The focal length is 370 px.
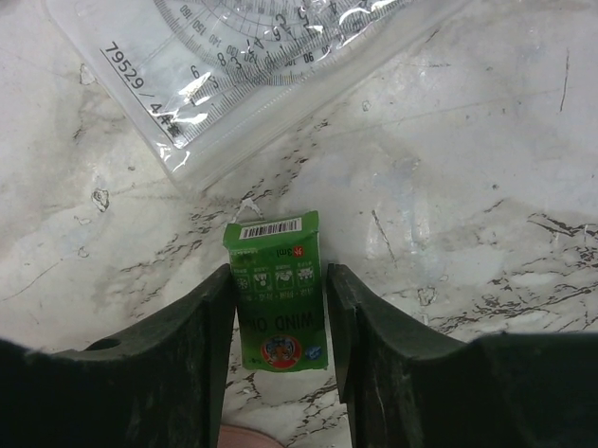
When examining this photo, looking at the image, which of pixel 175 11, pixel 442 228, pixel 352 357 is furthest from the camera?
pixel 442 228

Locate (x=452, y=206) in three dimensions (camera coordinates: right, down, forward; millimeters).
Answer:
(60, -7, 144)

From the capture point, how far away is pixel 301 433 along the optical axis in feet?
0.58

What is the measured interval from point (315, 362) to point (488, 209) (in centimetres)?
8.9

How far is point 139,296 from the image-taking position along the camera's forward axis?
15.6cm

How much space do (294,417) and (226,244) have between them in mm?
96

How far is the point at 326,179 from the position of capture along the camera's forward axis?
14.2cm

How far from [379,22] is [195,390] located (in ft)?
0.40

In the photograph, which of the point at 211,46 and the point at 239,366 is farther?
the point at 239,366

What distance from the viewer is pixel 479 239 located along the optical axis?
0.485 ft

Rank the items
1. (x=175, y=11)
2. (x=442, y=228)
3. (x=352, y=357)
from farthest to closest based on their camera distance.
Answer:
(x=442, y=228) → (x=175, y=11) → (x=352, y=357)

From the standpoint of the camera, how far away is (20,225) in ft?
0.48

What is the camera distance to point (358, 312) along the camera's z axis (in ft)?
0.31

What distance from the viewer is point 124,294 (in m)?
0.16

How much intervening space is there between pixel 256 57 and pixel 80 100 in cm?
6.6

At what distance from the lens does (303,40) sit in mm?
126

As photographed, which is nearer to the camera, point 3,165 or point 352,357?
point 352,357

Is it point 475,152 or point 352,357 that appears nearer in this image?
point 352,357

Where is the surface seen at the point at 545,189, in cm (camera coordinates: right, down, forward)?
(9.5, -1.3, 14.2)

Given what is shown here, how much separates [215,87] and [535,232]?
135 millimetres

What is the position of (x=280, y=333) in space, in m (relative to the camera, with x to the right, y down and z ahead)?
(-0.007, 0.040, 0.137)

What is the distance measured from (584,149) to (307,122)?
4.09 inches

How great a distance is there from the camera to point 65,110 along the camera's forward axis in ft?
0.44
